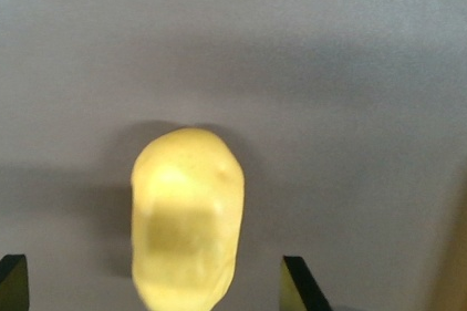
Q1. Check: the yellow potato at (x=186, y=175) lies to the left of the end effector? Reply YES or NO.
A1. NO

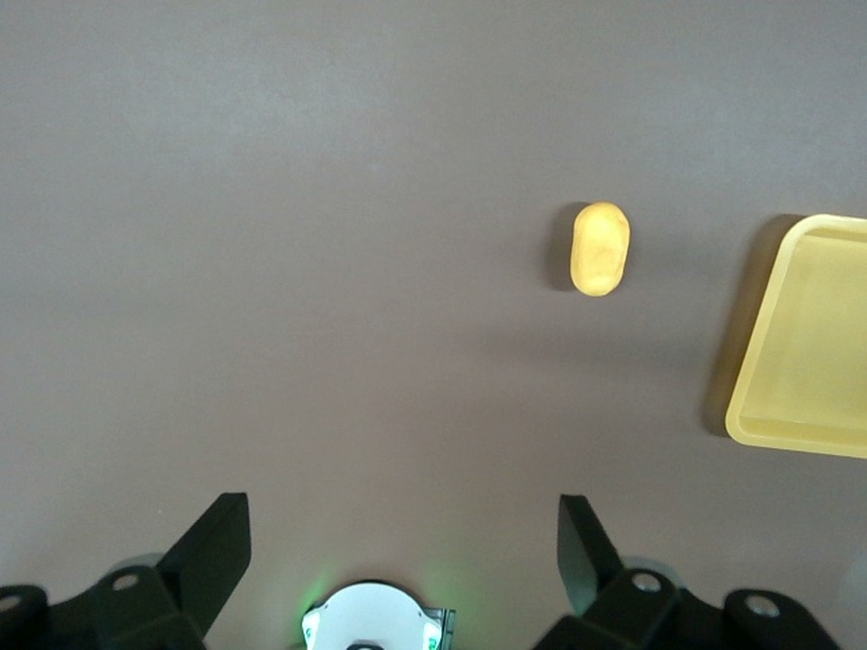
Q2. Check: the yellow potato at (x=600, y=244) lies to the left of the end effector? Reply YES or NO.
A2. NO

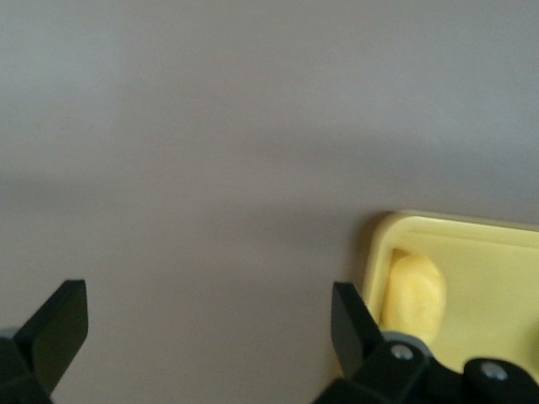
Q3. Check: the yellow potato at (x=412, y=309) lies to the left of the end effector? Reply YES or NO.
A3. NO

